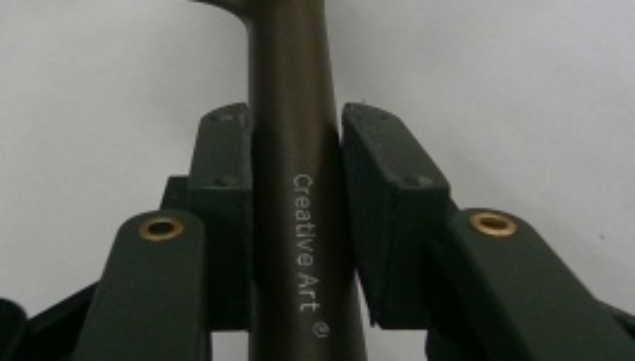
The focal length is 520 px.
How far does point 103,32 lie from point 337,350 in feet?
0.625

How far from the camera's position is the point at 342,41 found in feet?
0.650

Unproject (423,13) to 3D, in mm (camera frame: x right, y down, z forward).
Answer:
(40, -64, 201)

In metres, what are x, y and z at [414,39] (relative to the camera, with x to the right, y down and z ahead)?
(0.035, -0.052, 0.195)

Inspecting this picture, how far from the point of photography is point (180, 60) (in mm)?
202

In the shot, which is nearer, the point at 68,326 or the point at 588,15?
the point at 68,326

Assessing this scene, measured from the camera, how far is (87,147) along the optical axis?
0.605 ft

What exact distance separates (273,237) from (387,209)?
0.063ft

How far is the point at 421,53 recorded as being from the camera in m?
0.192

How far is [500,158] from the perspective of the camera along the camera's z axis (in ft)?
0.550

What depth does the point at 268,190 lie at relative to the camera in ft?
0.282

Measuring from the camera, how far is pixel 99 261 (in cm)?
16.1

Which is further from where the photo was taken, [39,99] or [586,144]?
[39,99]

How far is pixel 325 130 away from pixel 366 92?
0.096m

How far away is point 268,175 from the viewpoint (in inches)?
3.43

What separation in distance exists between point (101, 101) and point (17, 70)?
4.9 cm

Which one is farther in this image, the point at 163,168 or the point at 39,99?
the point at 39,99

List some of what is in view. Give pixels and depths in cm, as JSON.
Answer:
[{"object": "round handle", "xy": [297, 187], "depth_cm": 8.6}]
